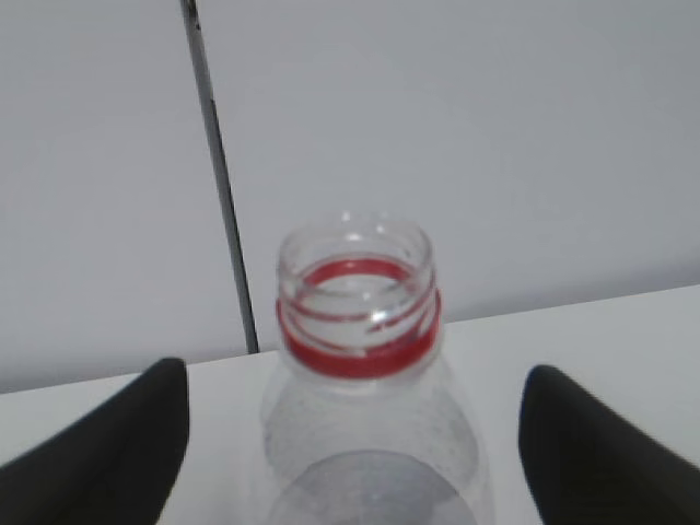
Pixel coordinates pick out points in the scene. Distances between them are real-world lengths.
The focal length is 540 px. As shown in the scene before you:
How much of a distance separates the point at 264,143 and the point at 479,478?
0.232 metres

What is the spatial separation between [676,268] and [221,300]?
37.5cm

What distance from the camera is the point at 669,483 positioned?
7.5cm

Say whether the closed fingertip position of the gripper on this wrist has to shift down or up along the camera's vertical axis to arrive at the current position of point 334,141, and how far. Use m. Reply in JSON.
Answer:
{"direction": "up", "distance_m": 0.097}

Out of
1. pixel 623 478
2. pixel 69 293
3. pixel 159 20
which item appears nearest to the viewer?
pixel 623 478

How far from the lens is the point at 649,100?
369mm

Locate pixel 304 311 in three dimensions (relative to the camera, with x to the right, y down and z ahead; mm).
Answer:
(-34, 50, 403)

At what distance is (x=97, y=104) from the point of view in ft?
1.008

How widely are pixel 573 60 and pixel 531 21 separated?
0.138 ft

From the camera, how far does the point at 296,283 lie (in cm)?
39.3

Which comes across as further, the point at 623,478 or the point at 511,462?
the point at 511,462

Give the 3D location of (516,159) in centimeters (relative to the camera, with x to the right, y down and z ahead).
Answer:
(11.6, -5.9, 37.5)

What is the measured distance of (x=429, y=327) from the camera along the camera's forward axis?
16.24 inches

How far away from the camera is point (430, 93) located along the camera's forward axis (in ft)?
1.106

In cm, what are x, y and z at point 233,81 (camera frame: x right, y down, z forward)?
(-6.7, -9.4, 31.0)

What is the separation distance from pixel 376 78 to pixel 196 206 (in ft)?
0.459

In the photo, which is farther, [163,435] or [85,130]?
[85,130]

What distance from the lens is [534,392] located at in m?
0.112

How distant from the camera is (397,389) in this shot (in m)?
0.361

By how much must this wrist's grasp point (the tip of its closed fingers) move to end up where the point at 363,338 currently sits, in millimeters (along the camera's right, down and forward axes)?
(8, 38, 280)

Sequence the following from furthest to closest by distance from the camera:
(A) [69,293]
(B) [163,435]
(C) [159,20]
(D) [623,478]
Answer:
(A) [69,293], (C) [159,20], (B) [163,435], (D) [623,478]

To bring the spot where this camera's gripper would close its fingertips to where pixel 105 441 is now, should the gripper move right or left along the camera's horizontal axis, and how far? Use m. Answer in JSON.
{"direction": "left", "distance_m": 0.040}

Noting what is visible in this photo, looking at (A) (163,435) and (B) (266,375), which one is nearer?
(A) (163,435)

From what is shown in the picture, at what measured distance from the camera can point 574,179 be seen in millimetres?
393

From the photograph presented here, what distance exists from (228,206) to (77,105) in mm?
104

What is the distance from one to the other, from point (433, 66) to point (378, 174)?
7.6cm

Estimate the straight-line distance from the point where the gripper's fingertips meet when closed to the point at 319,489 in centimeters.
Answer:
21.0
